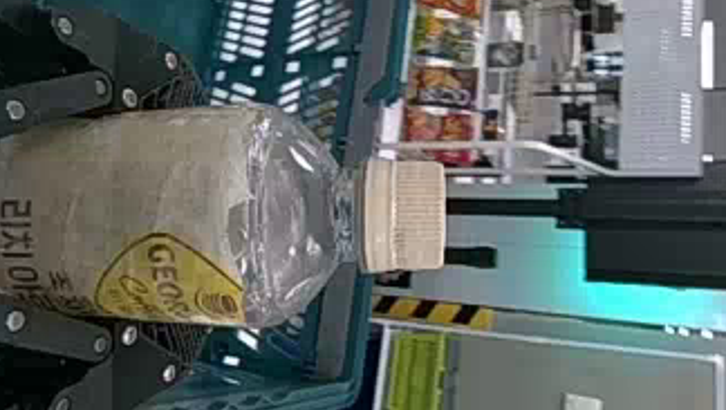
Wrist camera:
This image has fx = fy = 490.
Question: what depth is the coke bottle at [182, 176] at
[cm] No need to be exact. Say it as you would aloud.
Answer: Can't see any coke bottle.

Question: How far is pixel [339, 16] from pixel [263, 79]? [cm] No need to be exact. Say it as you would aloud.
Answer: Ten centimetres.

Question: What's the depth to pixel [225, 86]? [cm] No need to be exact. Say it as you would aloud.
Answer: Fifty-four centimetres.

